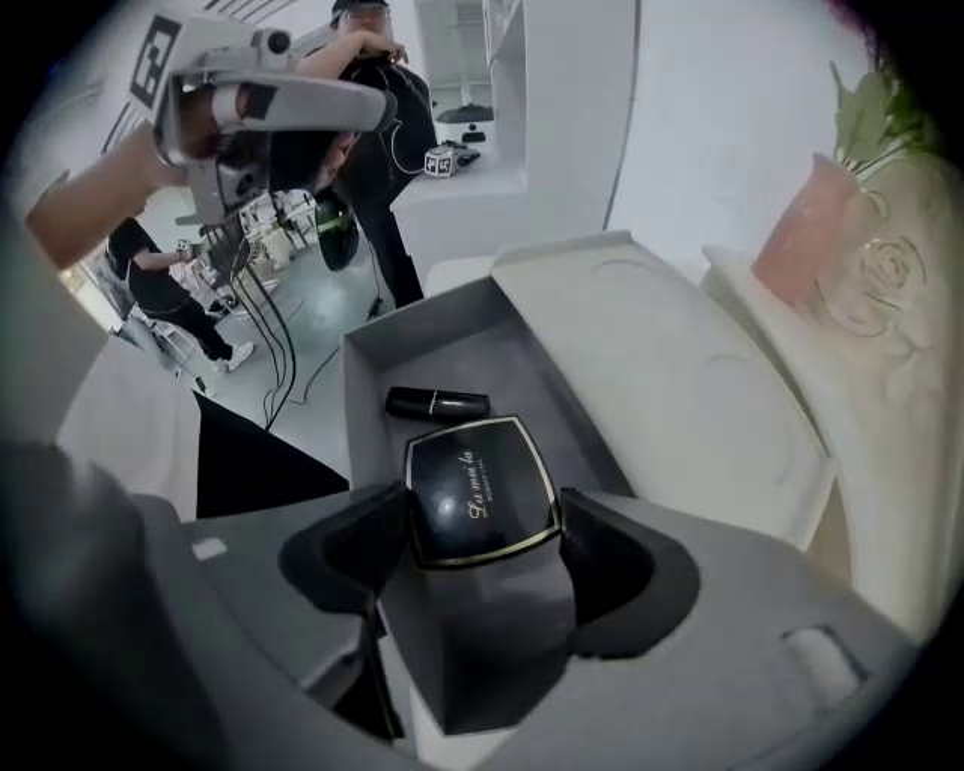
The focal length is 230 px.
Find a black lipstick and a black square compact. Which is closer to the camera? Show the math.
Black lipstick: pixel (439, 402), depth: about 15.2 cm
Black square compact: pixel (473, 487), depth: about 9.5 cm
Compare the depths: 9.5 < 15.2
Closer to the camera: black square compact
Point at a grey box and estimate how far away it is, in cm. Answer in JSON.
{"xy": [451, 339], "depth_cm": 19.5}
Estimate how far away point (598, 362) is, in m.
0.107
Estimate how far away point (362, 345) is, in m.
0.161
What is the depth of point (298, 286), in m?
1.791
